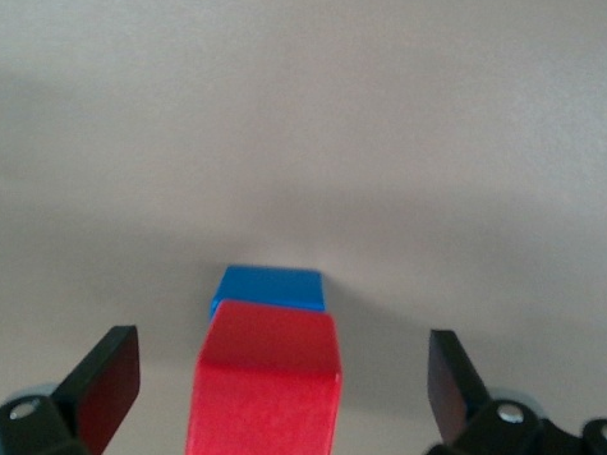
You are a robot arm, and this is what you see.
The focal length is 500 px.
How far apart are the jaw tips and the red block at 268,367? 1.1 centimeters.
